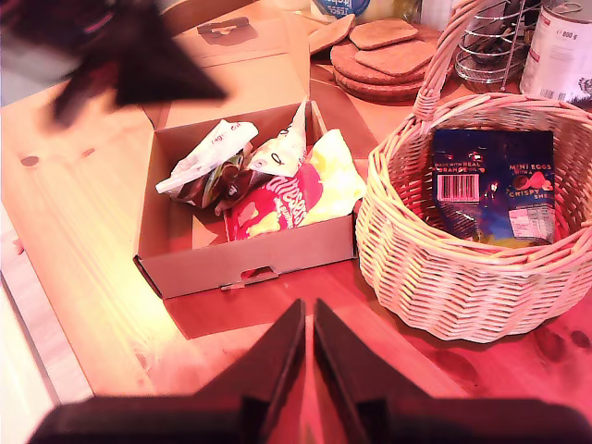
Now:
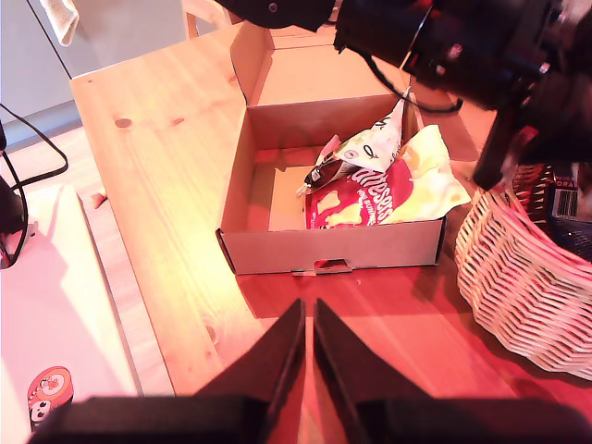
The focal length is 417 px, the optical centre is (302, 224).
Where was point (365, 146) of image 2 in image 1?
[273, 154]
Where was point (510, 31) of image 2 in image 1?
moved
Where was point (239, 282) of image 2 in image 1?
[167, 306]
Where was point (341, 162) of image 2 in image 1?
[252, 172]
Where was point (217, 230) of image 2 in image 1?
[135, 257]
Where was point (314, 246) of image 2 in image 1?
[239, 258]
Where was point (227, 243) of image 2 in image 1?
[148, 269]
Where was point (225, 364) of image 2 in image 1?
[159, 390]
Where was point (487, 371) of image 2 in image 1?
[409, 349]
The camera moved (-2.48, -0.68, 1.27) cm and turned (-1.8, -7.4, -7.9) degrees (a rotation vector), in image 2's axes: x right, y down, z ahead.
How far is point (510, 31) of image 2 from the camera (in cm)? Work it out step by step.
Match in image 1: it moved, so can't triangulate
Depth ≈ 21.8 cm
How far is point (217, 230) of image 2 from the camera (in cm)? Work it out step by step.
Match in image 1: (135, 257)
Lens distortion: small
With the camera's turn undone = (135, 257) rotated by (1.8, 7.4, 7.9) degrees = (193, 224)
Disparity in x = 193 - 217 = -24 px
Pixels from centre = 193 - 302 = -109 px
Depth = (focal length × move right - pixels from centre × move ahead) / disparity = (417 × (-2.48) - (-109) × 1.27) / (-24) = (-1034.16 - (-138.43)) / (-24) = -895.73 / (-24) = 37.3 cm
